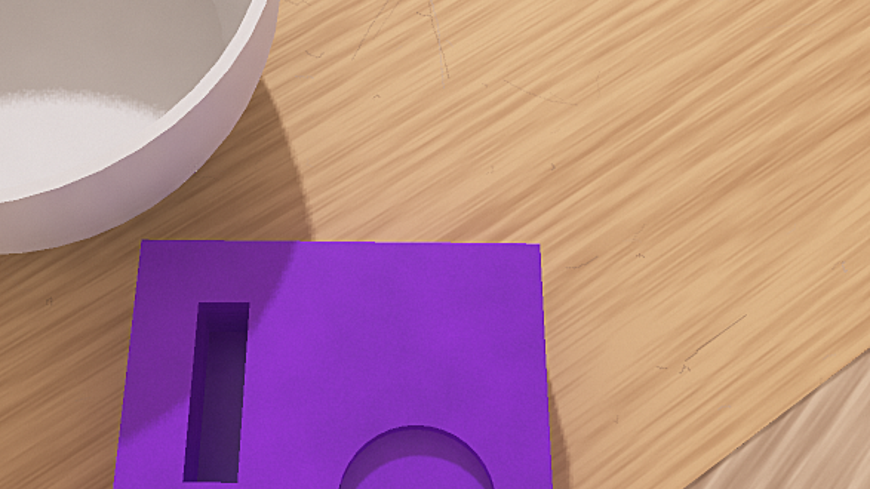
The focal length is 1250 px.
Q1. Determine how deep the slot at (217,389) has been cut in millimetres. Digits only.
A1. 27

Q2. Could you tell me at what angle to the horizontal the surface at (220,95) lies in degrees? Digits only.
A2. 89

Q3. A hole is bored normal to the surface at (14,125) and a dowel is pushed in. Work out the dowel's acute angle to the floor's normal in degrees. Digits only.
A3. 0

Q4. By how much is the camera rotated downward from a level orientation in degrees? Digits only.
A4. 66

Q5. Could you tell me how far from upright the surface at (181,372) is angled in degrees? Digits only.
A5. 90

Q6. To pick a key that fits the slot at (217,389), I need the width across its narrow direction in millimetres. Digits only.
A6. 16

